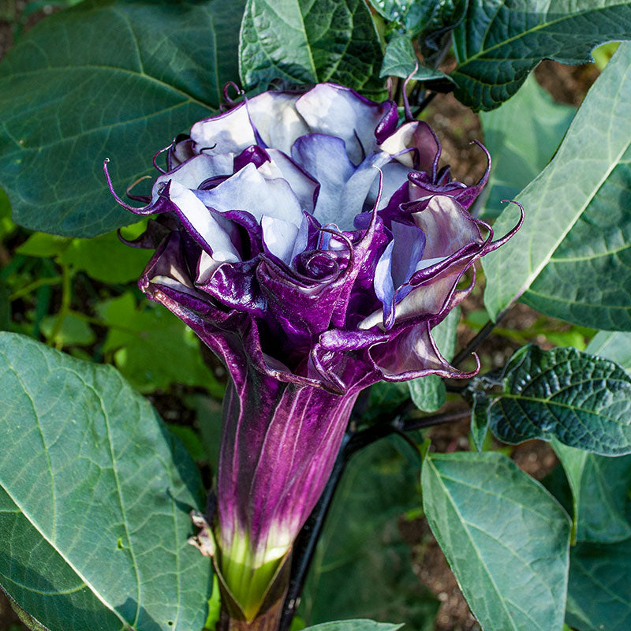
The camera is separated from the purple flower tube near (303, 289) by 0.25 meters.
